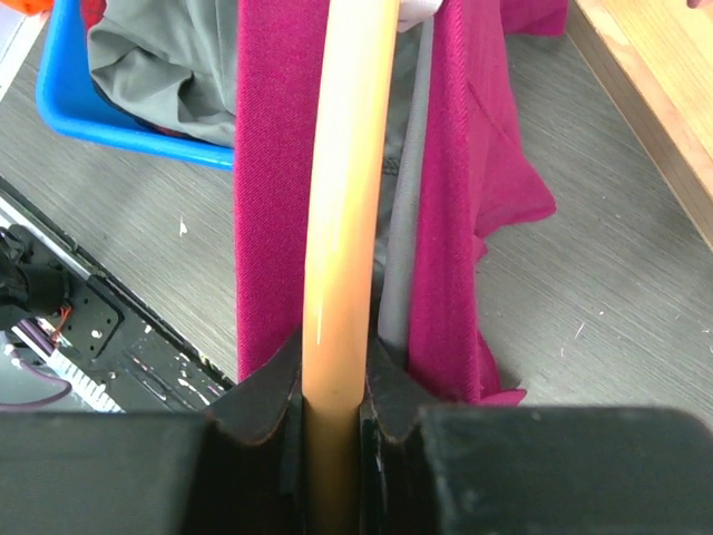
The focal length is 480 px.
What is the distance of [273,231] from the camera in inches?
5.35

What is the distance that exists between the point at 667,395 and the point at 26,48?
2.778 ft

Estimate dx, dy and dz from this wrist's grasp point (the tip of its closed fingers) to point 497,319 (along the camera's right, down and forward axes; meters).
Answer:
(0.146, 0.031, 0.327)

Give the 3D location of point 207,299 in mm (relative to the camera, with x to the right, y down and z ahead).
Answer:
(-170, 36, 543)

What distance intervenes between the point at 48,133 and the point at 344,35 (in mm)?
656

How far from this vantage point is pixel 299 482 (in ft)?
0.282

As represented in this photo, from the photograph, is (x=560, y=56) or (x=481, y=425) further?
(x=560, y=56)

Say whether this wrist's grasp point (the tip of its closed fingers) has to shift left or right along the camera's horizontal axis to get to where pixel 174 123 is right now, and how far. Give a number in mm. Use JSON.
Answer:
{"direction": "left", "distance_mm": 144}

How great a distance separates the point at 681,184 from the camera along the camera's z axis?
1.394 feet

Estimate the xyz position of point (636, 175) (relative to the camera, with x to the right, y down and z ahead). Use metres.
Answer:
(0.260, -0.085, 0.453)

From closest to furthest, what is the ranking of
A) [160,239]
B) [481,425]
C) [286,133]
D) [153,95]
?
1. [481,425]
2. [286,133]
3. [153,95]
4. [160,239]

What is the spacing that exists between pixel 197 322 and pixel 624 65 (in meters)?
0.489

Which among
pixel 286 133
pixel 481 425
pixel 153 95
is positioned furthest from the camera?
pixel 153 95

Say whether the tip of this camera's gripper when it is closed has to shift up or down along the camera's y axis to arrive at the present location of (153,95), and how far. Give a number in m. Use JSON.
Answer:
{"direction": "up", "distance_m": 0.170}

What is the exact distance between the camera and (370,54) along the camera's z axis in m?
0.084

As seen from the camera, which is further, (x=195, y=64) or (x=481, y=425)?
(x=195, y=64)

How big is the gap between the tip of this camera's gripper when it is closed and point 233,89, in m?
0.303

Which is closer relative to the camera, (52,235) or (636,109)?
(636,109)

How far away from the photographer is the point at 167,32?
1.335 feet

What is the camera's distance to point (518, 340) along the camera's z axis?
0.471 meters

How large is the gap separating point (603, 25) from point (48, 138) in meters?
0.629

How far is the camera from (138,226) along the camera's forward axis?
0.565m

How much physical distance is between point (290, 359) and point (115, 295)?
53.3cm

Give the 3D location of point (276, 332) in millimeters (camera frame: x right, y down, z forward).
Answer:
(-23, 19, 141)

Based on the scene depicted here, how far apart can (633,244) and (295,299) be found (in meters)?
0.417

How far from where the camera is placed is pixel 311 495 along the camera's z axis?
93 millimetres

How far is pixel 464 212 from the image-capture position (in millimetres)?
120
